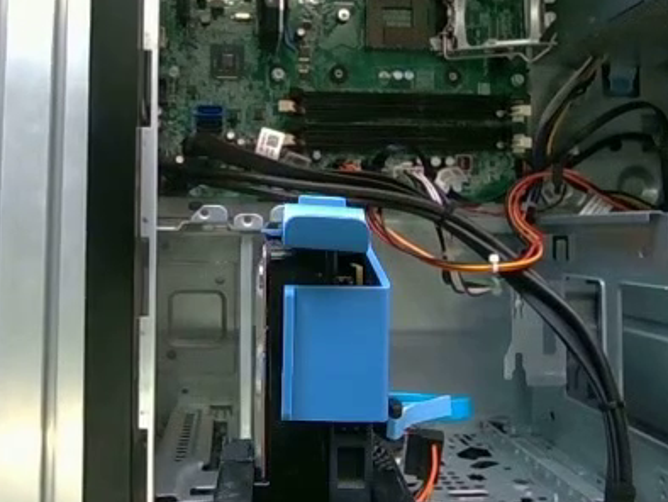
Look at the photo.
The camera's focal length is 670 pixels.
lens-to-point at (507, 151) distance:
0.444 m
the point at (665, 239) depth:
0.314 m
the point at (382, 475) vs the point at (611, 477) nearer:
the point at (382, 475)
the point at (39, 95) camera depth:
0.411 m
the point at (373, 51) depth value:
0.430 m
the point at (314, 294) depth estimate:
0.123 m
